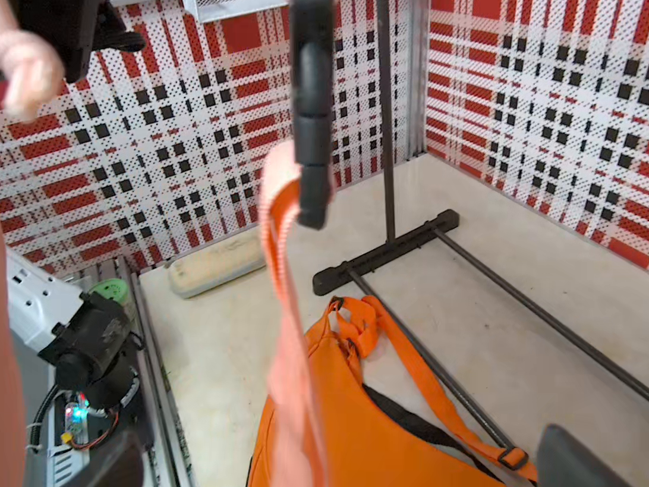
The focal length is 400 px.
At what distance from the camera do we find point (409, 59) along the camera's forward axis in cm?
90.9

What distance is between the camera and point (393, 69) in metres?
0.917

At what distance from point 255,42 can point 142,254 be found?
448 mm

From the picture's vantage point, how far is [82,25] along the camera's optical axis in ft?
0.605

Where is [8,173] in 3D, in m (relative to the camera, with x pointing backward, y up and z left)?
(-0.640, 0.104, 0.503)

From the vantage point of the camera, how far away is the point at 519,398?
1.655 feet

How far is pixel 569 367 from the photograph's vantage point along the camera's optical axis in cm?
52.7

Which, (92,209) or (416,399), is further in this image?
(92,209)

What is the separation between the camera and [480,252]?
2.320 ft

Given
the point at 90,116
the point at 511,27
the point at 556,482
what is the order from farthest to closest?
the point at 511,27 > the point at 90,116 > the point at 556,482

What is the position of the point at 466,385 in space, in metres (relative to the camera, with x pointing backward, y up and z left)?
(-0.527, -0.172, -0.188)

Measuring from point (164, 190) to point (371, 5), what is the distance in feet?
1.796

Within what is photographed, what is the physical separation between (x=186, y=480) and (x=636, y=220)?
76.7cm

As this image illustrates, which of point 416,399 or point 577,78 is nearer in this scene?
point 416,399

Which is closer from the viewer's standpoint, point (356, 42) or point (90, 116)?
point (90, 116)

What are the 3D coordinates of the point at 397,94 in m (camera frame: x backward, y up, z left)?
(-0.953, 0.338, -0.179)

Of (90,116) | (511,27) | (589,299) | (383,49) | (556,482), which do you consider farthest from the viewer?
(511,27)

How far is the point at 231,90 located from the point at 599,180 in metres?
0.679

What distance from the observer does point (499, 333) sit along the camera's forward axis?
57.9cm

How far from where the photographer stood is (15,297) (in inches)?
16.88

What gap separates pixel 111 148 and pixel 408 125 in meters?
0.673

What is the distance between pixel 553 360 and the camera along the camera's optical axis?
53.7cm

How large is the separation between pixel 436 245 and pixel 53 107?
671 millimetres
